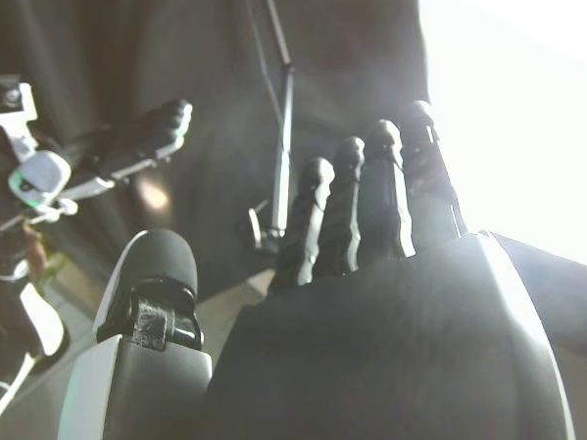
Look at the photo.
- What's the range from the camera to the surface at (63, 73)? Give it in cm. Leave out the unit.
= 82.8
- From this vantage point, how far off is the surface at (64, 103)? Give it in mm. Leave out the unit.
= 865
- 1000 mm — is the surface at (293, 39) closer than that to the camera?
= Yes
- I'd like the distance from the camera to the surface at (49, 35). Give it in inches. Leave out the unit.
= 30.7
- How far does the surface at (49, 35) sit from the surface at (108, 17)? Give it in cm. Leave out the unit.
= 14.7
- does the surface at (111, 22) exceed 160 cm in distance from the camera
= No
